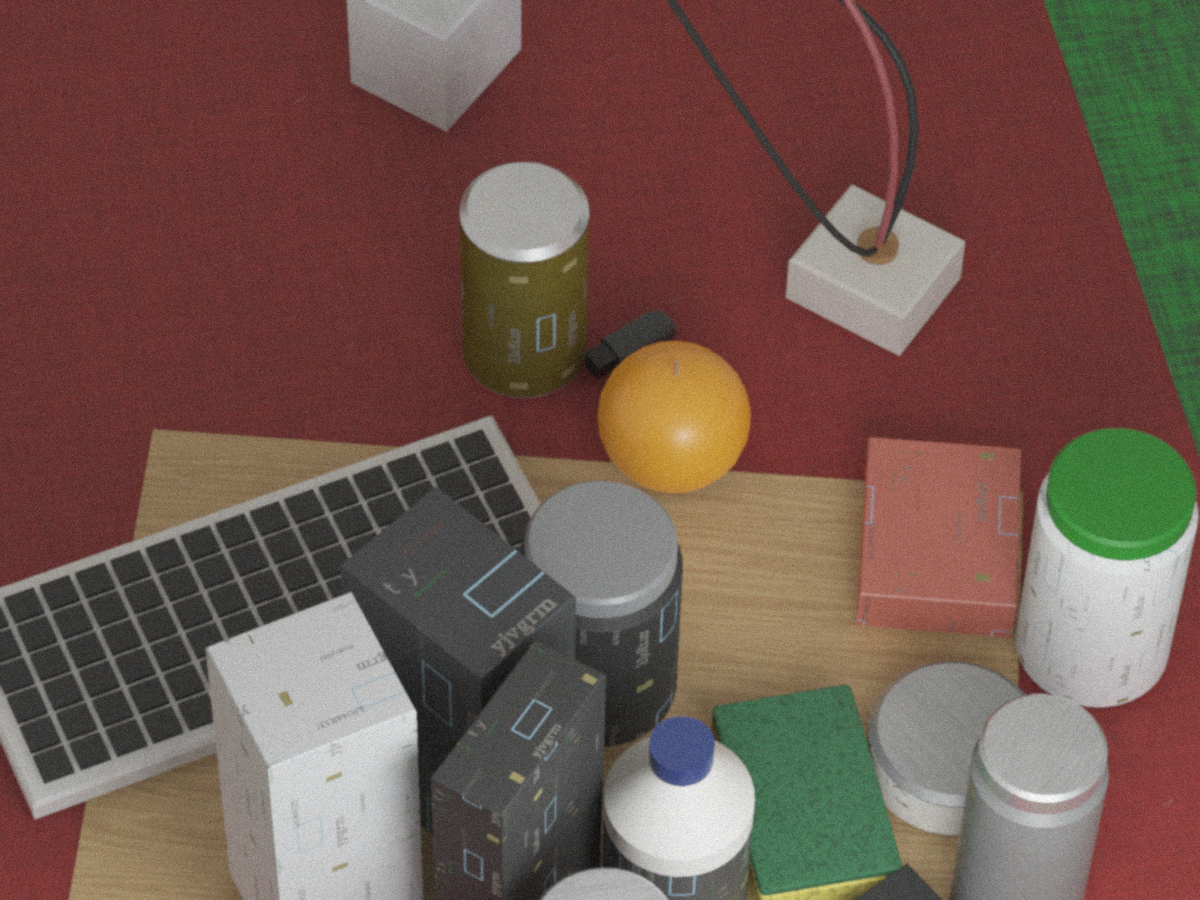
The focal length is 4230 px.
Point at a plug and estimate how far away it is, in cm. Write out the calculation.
Pixel: (628, 342)
Edge pixels: (585, 364), (671, 320)
Apparent size = √((671 - 585)² + (364 - 320)²) = 97 px
True size ≈ 5.3 cm
Depth = focal length · true size / apparent size = 4230 · 5.3 / 97 = 231.1 cm
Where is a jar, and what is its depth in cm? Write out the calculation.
Pixel: (1032, 803)
Edge pixels: (966, 792), (1100, 813)
Apparent size = √((1100 - 966)² + (813 - 792)²) = 136 px
True size ≈ 6.1 cm
Depth = focal length · true size / apparent size = 4230 · 6.1 / 136 = 189.7 cm
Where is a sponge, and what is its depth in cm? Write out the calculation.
Pixel: (810, 795)
Edge pixels: (754, 809), (878, 781)
Apparent size = √((878 - 754)² + (809 - 781)²) = 127 px
True size ≈ 6.3 cm
Depth = focal length · true size / apparent size = 4230 · 6.3 / 127 = 209.8 cm
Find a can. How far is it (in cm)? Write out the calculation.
Pixel: (932, 739)
Edge pixels: (895, 815), (967, 663)
Apparent size = √((967 - 895)² + (815 - 663)²) = 168 px
True size ≈ 8.5 cm
Depth = focal length · true size / apparent size = 4230 · 8.5 / 168 = 214.0 cm
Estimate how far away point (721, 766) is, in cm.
195.3
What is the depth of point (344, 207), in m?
2.310
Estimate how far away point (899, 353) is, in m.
2.250
